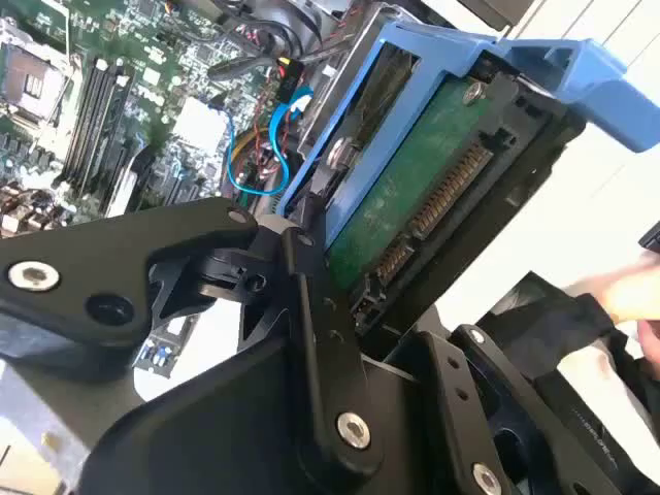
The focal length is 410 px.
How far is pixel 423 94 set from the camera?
11.9 cm

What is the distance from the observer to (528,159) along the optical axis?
0.293 ft

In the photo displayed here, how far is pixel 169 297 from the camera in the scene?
0.098 meters

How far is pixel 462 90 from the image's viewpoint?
106mm

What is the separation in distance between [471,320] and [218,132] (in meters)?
0.424

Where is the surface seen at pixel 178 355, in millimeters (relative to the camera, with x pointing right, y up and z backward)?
(-171, -126, -466)

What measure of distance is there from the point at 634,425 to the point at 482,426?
2.950 ft

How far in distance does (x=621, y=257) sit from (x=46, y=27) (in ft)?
2.542

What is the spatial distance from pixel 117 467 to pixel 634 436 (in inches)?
37.77

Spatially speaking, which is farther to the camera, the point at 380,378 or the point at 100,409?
the point at 380,378

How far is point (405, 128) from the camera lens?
0.400 feet

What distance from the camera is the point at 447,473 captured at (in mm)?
70

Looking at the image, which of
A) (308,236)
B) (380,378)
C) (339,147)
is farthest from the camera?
(339,147)

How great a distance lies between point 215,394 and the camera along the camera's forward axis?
0.067 m

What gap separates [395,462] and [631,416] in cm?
91.2

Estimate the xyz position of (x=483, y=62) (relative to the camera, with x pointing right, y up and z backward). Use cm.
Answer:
(3.9, 4.7, -10.3)

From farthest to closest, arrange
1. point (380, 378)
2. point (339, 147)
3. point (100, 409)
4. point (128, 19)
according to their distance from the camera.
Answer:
point (128, 19)
point (339, 147)
point (380, 378)
point (100, 409)

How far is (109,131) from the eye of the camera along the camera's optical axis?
417 millimetres

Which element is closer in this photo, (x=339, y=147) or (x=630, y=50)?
(x=339, y=147)

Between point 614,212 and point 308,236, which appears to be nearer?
point 308,236

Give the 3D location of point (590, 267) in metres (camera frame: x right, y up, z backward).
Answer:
(0.414, -0.035, -0.639)

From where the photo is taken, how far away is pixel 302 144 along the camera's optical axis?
0.971 feet
